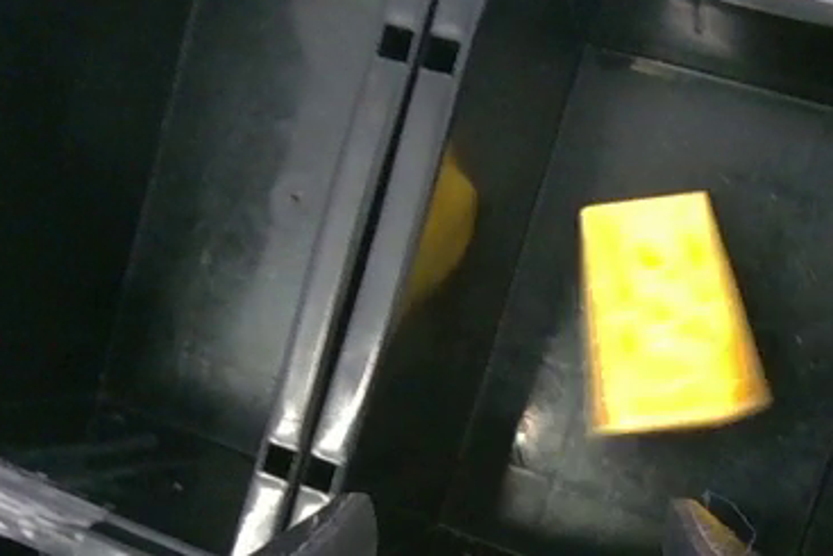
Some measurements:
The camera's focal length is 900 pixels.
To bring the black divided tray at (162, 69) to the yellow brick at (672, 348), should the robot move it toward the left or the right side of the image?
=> right
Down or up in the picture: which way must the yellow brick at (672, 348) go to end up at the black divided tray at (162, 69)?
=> up
